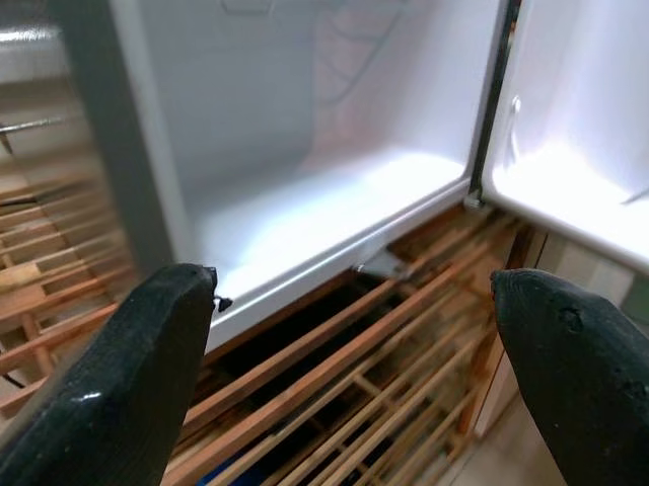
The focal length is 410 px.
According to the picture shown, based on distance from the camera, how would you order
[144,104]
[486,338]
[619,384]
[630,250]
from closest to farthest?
[619,384] < [144,104] < [630,250] < [486,338]

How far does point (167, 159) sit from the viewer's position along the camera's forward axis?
22.4 centimetres

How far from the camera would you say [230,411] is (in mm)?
282

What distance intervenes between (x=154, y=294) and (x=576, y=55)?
1.648 feet

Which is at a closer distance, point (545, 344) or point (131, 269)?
point (545, 344)

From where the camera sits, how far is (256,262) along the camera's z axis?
0.344m

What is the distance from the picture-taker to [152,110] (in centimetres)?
20.7

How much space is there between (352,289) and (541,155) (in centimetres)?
28.5

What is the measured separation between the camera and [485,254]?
451 mm

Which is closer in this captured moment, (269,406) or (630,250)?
(269,406)

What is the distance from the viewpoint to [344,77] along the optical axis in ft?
1.807

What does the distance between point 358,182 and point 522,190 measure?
0.185m

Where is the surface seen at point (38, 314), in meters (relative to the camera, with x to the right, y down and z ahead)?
(-0.240, 0.064, 0.342)

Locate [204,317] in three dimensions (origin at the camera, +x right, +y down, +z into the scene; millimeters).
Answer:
(-27, 18, 92)

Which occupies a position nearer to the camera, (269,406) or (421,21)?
(269,406)

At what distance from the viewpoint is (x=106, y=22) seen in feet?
0.596

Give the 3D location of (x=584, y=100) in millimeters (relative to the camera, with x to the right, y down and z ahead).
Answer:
(280, -149, 439)

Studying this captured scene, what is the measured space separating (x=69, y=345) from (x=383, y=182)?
0.351 m

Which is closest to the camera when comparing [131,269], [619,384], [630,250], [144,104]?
[619,384]

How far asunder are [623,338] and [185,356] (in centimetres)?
7.6

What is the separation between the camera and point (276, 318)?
1.143 ft

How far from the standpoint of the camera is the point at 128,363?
0.197 feet

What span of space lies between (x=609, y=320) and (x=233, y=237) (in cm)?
33.7
